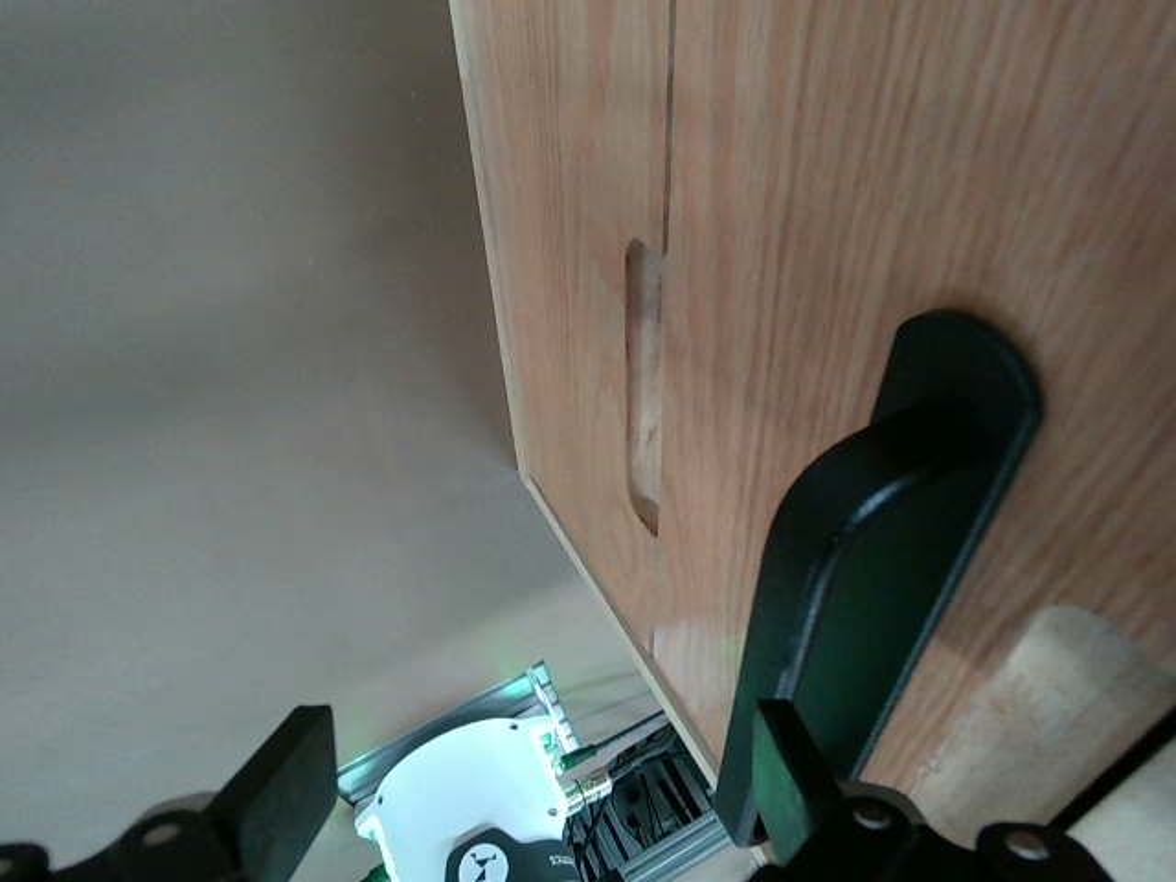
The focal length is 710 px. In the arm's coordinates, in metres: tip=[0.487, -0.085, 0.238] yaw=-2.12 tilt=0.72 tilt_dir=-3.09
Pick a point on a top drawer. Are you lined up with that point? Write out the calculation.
Top drawer: pixel (827, 221)
Where the gripper would land if it went straight down: (323, 248)
Gap right in the image ≈ 0.076 m
Gap up in the image ≈ 0.087 m
Image right, in the arm's axes = (cos(yaw), sin(yaw)) = (cos(-2.12), sin(-2.12)) = (-0.522, -0.853)
Image up, in the arm's axes = (-sin(yaw), cos(yaw)) = (0.853, -0.522)
Move = gap right * image right + gap up * image up = 0.076 * (-0.522, -0.853) + 0.087 * (0.853, -0.522) = (0.035, -0.110) m
New position = tip + move = (0.487, -0.085) + (0.035, -0.110) = (0.522, -0.195) m
Length of the move = sqrt(0.035^2 + (-0.110)^2) = 0.115 m
Lined up (within 0.02 m)? 0.115 >= 0.02, so no
